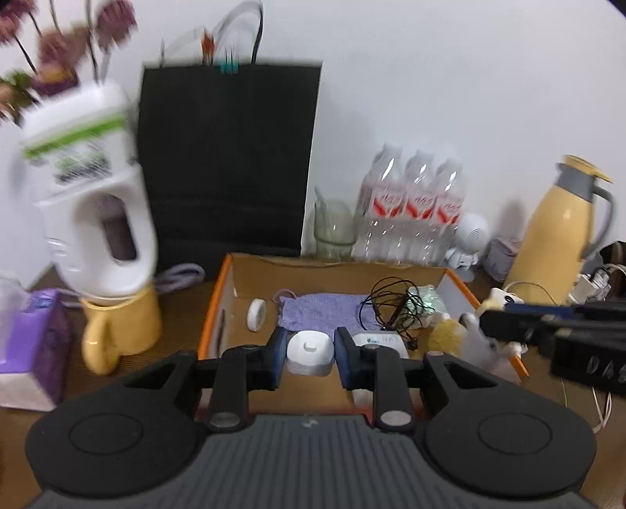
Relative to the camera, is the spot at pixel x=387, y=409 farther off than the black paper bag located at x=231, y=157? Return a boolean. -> false
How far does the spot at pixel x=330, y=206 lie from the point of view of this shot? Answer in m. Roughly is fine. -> approximately 0.51 m
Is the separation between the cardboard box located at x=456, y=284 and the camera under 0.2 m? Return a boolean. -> false
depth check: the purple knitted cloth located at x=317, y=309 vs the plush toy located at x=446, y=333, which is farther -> the purple knitted cloth
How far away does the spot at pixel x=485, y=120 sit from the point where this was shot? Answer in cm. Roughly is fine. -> approximately 44 cm
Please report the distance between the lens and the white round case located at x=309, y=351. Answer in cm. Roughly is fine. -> approximately 13 cm
